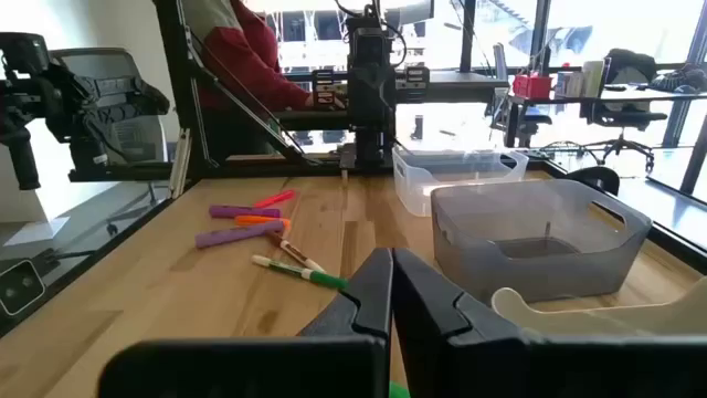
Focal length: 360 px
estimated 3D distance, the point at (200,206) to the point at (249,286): 28.2 centimeters
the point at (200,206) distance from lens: 62.3 centimeters
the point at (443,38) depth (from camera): 320.8 centimeters
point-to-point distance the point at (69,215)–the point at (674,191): 482.2 centimeters
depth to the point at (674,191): 286.8 centimeters
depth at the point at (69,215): 276.9 centimeters
